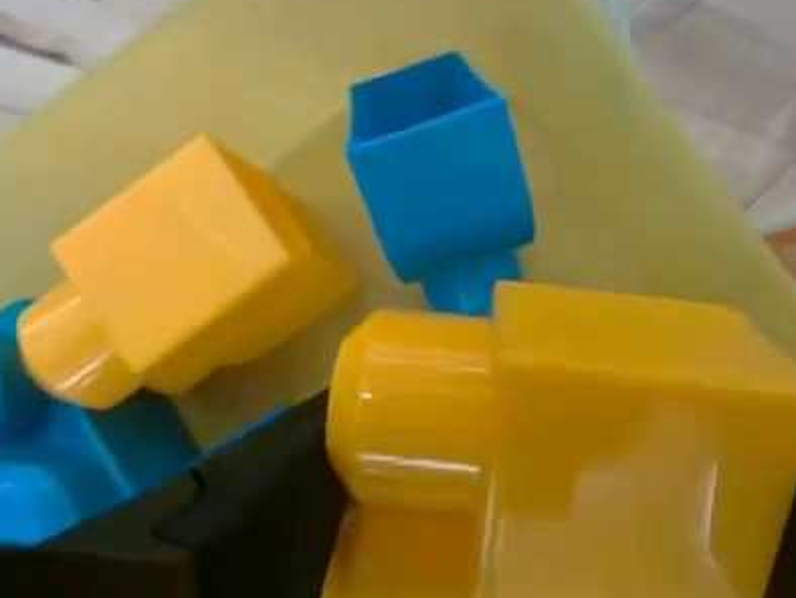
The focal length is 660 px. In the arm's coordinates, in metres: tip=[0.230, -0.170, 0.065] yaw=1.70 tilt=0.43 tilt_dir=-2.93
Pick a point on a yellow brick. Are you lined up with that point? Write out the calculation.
Yellow brick: pixel (570, 465)
Spot straight below the gripper: (533, 417)
Offset right in the image: about 0.003 m
Offset up in the image: about -0.002 m
Image right, in the arm's axes = (cos(yaw), sin(yaw)) = (cos(1.70), sin(1.70)) = (-0.129, 0.992)
Image up, in the arm's axes = (-sin(yaw), cos(yaw)) = (-0.992, -0.129)
Move = offset right * image right + offset up * image up = 0.003 * (-0.129, 0.992) + (-0.002) * (-0.992, -0.129) = (0.002, 0.003) m
Target = tip + move = (0.230, -0.170) + (0.002, 0.003) = (0.232, -0.167) m
Length of the move = sqrt(0.002^2 + 0.003^2) = 0.004 m
Lined up (within 0.02 m)? 0.004 < 0.02, so yes
